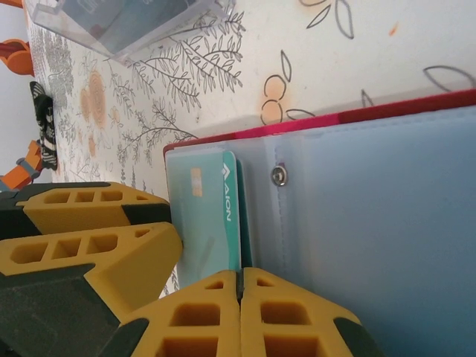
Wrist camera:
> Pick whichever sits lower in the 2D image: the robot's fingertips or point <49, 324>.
point <49, 324>
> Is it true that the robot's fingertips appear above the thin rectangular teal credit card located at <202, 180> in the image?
no
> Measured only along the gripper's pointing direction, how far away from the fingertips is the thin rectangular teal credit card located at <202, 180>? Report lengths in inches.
1.1in
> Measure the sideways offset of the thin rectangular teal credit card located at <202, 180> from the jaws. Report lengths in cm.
left: 1.4cm
